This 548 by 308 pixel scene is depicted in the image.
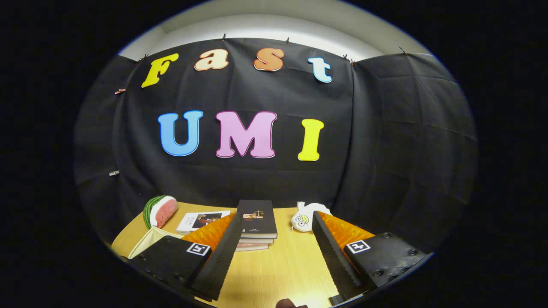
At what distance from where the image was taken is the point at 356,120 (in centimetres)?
91.0

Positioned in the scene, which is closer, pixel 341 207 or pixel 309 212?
pixel 309 212

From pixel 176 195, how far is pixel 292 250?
2.707 ft

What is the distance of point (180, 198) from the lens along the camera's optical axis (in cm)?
76.4

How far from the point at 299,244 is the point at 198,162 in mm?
751

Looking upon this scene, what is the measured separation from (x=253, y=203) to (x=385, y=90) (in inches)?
46.87

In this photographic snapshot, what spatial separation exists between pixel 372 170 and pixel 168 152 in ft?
4.52

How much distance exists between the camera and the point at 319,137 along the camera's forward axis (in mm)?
891

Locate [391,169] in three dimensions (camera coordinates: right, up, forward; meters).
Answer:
(0.726, -0.074, 0.681)

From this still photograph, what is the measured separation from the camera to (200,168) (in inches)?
30.29

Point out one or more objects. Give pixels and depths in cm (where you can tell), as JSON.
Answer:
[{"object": "white plush toy", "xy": [305, 217], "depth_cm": 57.5}, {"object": "wooden bench", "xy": [282, 265]}, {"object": "watermelon slice", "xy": [160, 211]}]

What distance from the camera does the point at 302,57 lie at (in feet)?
2.36

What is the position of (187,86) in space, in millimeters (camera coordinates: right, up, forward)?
(-570, 529, 626)

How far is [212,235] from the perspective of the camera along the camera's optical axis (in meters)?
0.09

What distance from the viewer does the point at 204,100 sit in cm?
68.4

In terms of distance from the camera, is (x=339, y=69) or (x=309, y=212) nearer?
(x=309, y=212)

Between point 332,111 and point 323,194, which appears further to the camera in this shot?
point 323,194

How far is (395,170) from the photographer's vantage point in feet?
2.13
